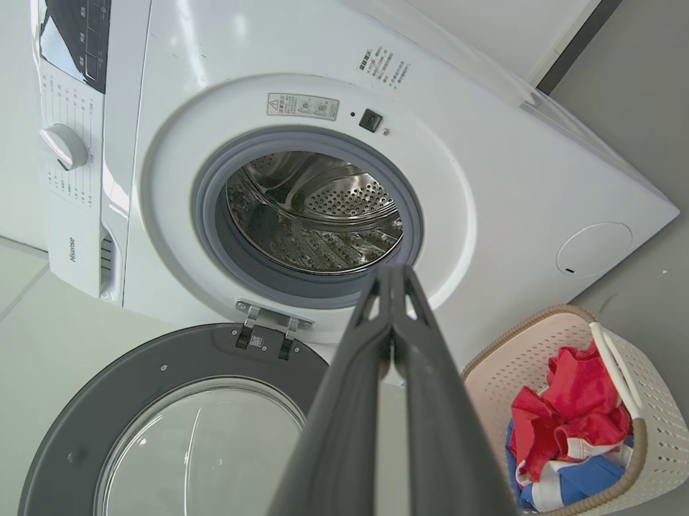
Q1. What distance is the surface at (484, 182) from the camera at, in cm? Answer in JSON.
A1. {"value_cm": 44.3}

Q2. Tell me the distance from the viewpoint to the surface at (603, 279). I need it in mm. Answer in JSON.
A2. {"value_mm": 568}

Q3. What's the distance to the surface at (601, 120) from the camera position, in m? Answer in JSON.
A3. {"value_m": 0.691}

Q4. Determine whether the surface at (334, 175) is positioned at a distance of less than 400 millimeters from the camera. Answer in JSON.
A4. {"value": false}

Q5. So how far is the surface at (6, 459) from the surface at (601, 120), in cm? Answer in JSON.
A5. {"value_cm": 168.4}

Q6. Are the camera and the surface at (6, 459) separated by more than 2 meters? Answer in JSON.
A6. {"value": false}

